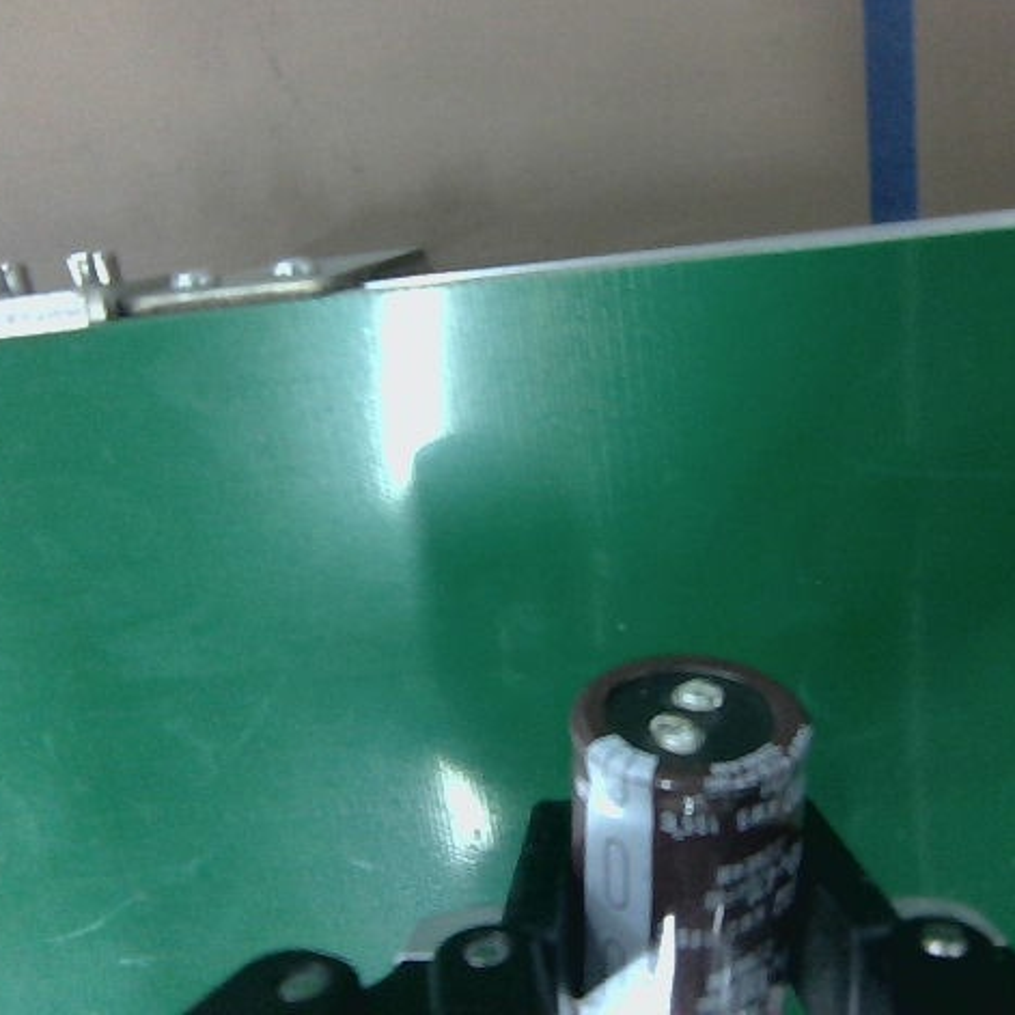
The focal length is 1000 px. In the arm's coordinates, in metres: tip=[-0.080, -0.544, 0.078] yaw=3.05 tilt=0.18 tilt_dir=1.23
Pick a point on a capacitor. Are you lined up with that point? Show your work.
Capacitor: pixel (690, 746)
Spot straight below the gripper: (668, 806)
Error right in the image: about 0.001 m
Error up in the image: about 0.038 m
Image right, in the arm's axes = (cos(yaw), sin(yaw)) = (cos(3.05), sin(3.05)) = (-0.996, 0.091)
Image up, in the arm's axes = (-sin(yaw), cos(yaw)) = (-0.091, -0.996)
Move = error right * image right + error up * image up = 0.001 * (-0.996, 0.091) + 0.038 * (-0.091, -0.996) = (-0.004, -0.038) m
Target = tip + move = (-0.080, -0.544) + (-0.004, -0.038) = (-0.084, -0.582) m
Distance to move = sqrt((-0.004)^2 + (-0.038)^2) = 0.038 m
Lined up (within 0.02 m)? 0.038 >= 0.02, so no
